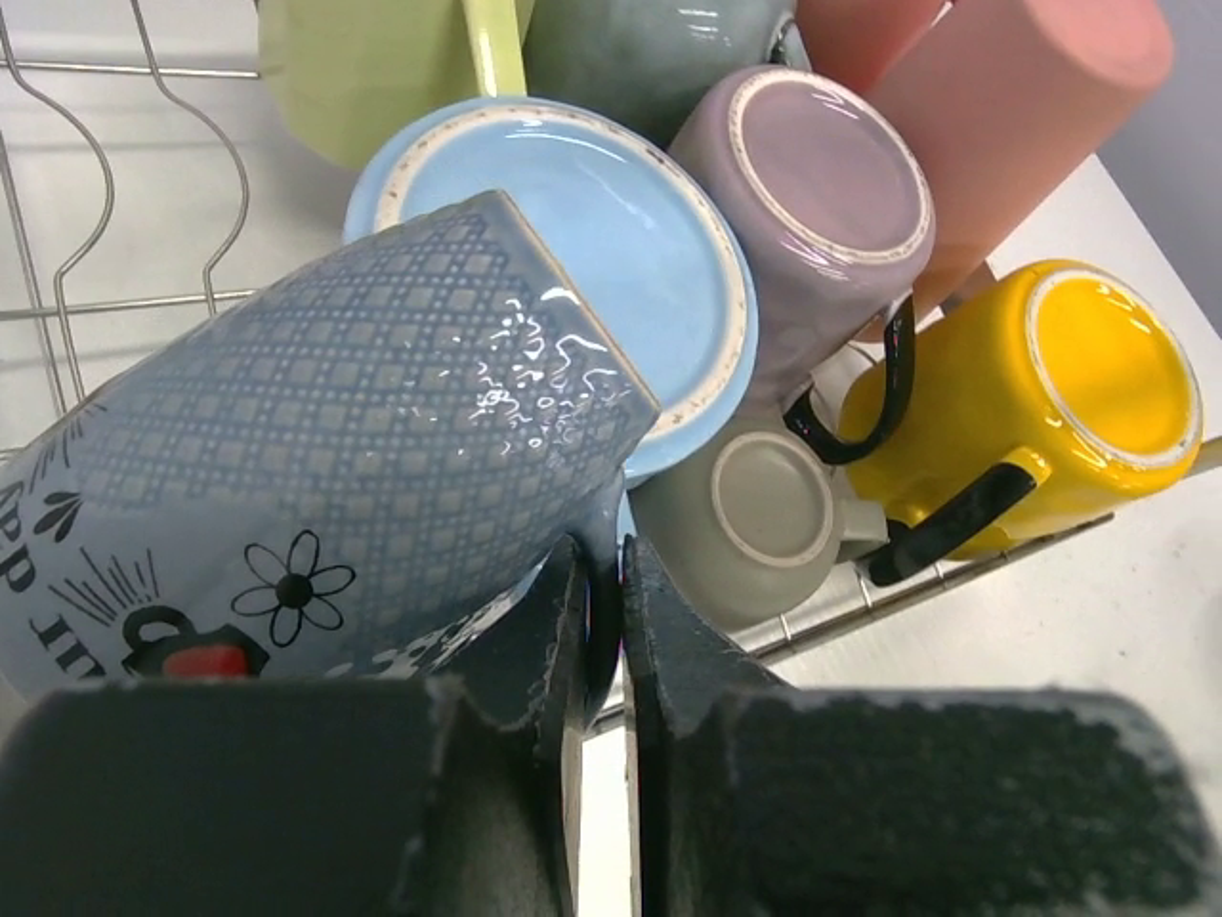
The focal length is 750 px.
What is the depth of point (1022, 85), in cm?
21.5
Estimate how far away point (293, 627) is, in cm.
12.0
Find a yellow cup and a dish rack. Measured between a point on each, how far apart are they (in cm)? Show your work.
Yellow cup: pixel (1054, 411), depth ~ 21.8 cm
Dish rack: pixel (86, 339), depth ~ 24.5 cm
Gap across the image ~ 30.5 cm
Depth gap = 24.5 - 21.8 = 2.7 cm
Distance = sqrt(gap across the image**2 + depth gap**2) = sqrt(30.5**2 + 2.7**2) = 30.6 cm
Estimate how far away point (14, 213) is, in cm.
24.9
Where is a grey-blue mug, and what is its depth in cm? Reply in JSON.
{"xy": [302, 491], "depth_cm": 11.5}
